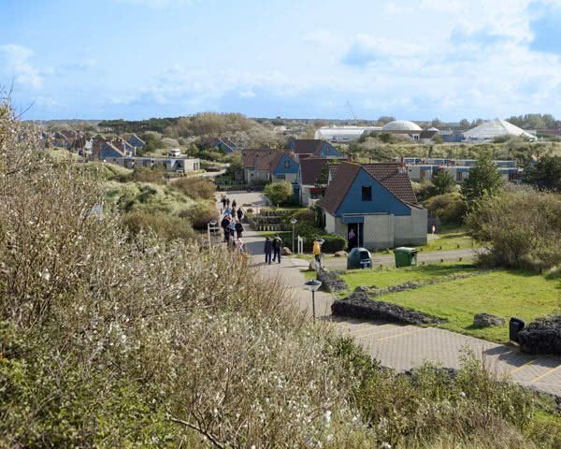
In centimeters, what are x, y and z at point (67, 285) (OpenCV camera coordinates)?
(-302, 87, 816)

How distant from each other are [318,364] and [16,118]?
25.7 ft

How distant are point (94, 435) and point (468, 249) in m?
28.3

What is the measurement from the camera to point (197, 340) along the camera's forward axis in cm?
748

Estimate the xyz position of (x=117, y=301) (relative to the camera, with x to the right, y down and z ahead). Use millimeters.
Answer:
(-2396, 1133, 8430)

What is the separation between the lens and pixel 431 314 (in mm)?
17328

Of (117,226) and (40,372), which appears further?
(117,226)

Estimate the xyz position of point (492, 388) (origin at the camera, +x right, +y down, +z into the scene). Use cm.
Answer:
(351, 272, 951)

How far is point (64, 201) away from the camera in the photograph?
908cm

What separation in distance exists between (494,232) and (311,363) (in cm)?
1950

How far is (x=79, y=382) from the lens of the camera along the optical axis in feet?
19.7

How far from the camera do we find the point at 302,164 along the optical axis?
4888 centimetres

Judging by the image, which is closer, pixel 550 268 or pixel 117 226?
pixel 117 226

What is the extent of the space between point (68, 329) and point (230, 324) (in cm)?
214

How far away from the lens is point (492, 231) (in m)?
25.2

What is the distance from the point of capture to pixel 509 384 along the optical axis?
32.2 feet

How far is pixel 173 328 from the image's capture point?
8047 millimetres

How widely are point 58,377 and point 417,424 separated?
5034 millimetres

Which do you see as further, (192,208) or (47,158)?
(192,208)

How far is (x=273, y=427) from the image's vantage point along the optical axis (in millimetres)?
6324

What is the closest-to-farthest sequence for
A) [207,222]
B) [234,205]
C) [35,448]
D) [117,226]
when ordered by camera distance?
[35,448] → [117,226] → [207,222] → [234,205]

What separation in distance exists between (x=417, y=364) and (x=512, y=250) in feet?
44.4

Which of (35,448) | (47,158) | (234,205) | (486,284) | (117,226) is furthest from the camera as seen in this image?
(234,205)
